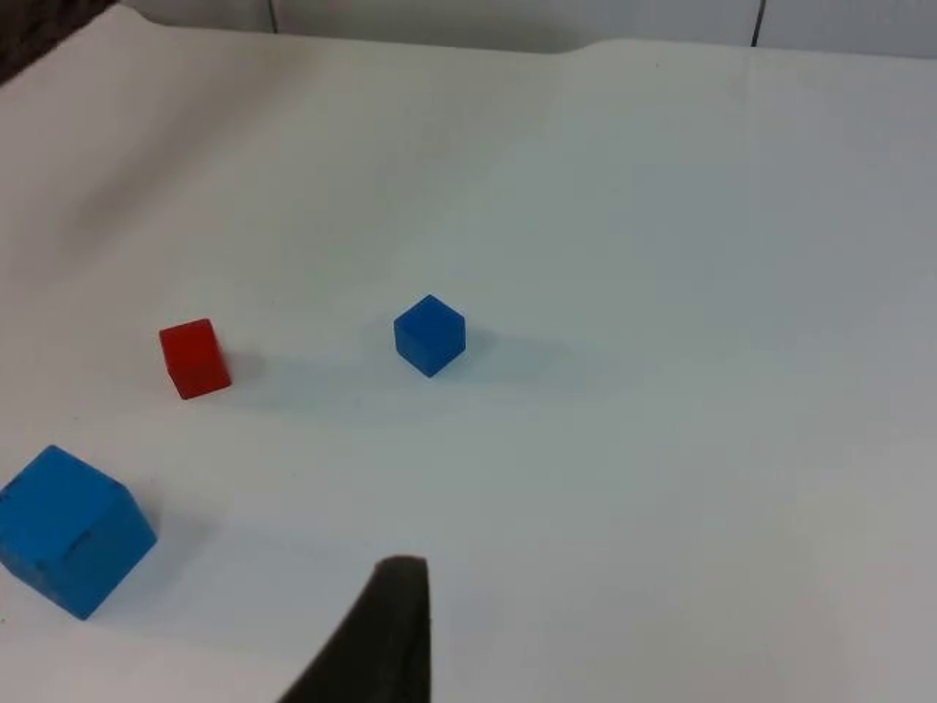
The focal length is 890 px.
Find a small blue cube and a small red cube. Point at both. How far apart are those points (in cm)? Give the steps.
Small blue cube: pixel (428, 334), depth ~ 48.7 cm
Small red cube: pixel (193, 356), depth ~ 48.2 cm
Difference in the image plane ~ 12.6 cm
Depth difference = 48.7 - 48.2 = 0.5 cm
Total distance = sqrt(difference in the image plane**2 + depth difference**2) = sqrt(12.6**2 + 0.5**2) = 12.6 cm
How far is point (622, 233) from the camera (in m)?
0.576
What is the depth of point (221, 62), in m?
0.716
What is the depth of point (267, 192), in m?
0.612
